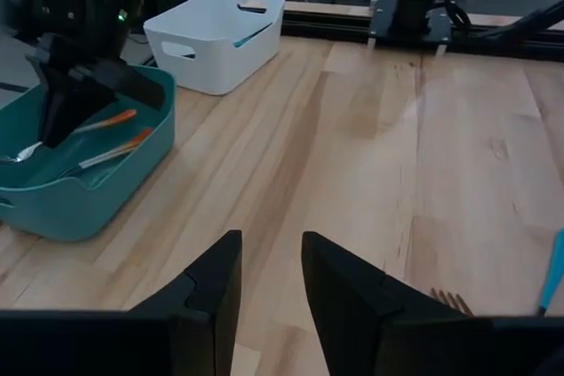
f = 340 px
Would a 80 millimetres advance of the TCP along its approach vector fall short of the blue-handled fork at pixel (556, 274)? yes
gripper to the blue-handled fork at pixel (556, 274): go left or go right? right
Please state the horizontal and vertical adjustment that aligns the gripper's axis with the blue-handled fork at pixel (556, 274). 232 millimetres right, 95 millimetres down
